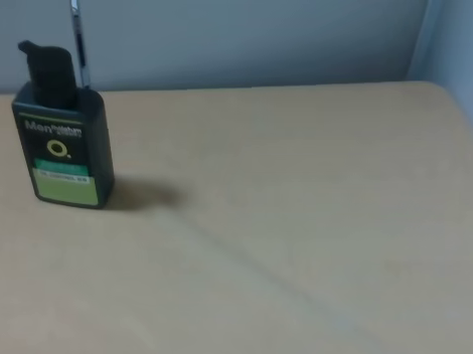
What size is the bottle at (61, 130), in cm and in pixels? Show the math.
Real span ~ 13.4 cm
Edge pixels: (49, 46), (73, 205)
Span in pixels = sqrt((73 - 49)**2 + (205 - 46)**2) = 161 px
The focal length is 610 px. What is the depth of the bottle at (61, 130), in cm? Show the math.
Depth = focal length * real span / span in pixels = 610 * 13.4 / 161 = 50.8 cm
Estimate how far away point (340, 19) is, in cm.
73.6
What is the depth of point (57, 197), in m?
0.53
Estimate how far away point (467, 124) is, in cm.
67.4
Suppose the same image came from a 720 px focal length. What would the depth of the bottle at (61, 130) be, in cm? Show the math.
Depth = focal length * real span / span in pixels = 720 * 13.4 / 161 = 59.9 cm
